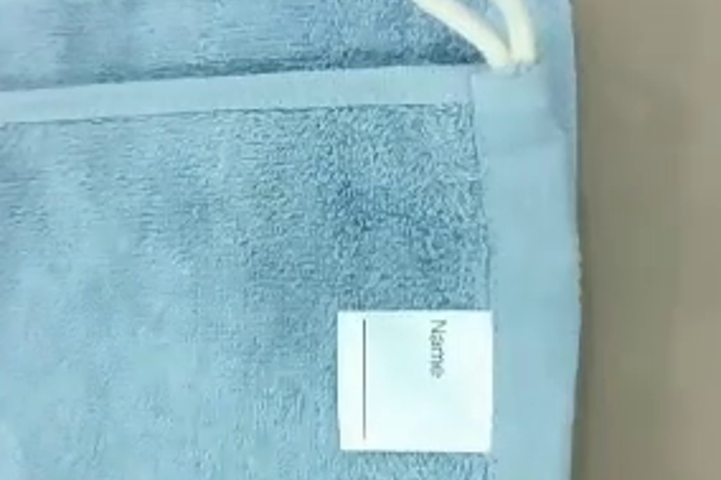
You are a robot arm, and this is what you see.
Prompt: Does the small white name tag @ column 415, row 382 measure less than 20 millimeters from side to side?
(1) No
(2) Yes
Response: 1

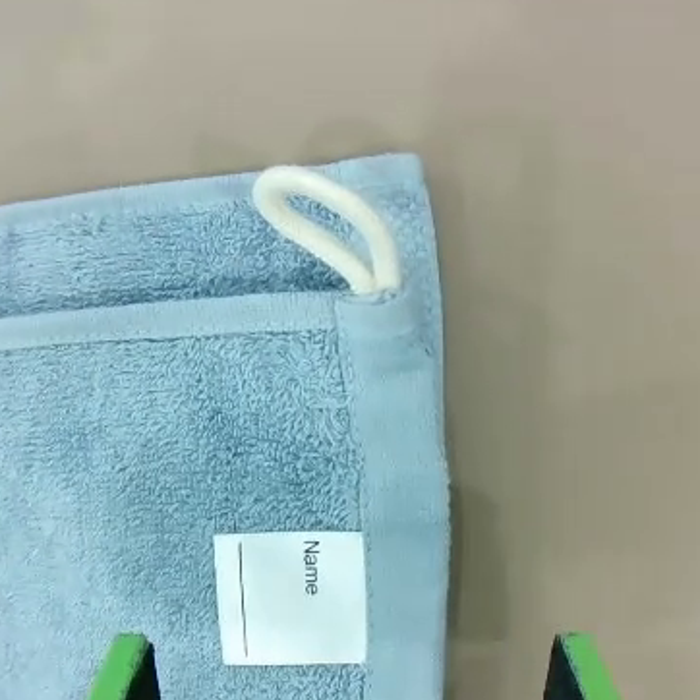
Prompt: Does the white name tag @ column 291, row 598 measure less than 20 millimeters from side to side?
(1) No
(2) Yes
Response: 1

